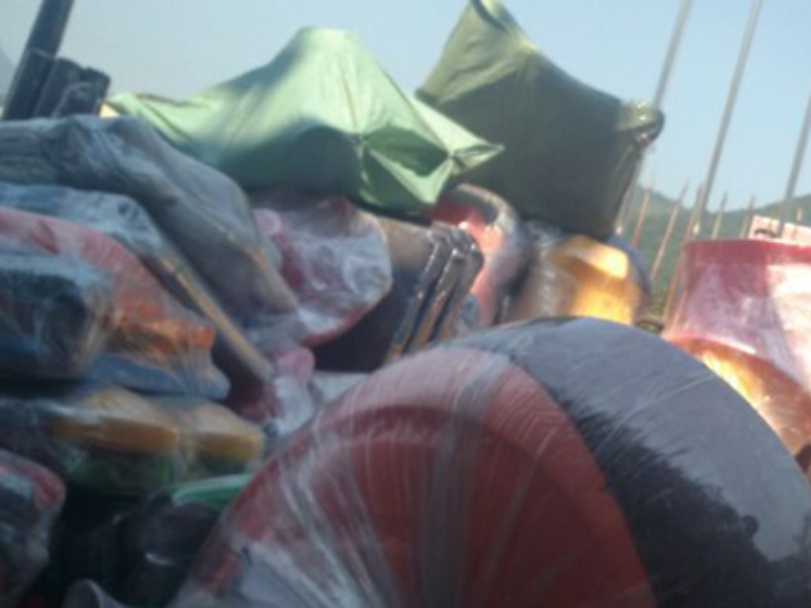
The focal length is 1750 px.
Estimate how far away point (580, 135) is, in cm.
464.8
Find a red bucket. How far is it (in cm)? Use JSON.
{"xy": [762, 322], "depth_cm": 407.9}
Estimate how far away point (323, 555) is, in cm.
268.7
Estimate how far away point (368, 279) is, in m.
3.87
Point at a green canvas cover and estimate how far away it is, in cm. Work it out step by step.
Position in the image: (319, 127)
Edges: (114, 97), (497, 154)
Span in the image = √((497 - 114)² + (154 - 97)²) = 387 px
Actual span ≈ 88.8 cm
Depth = focal length · actual span / span in the image = 1750 · 88.8 / 387 = 401.6 cm
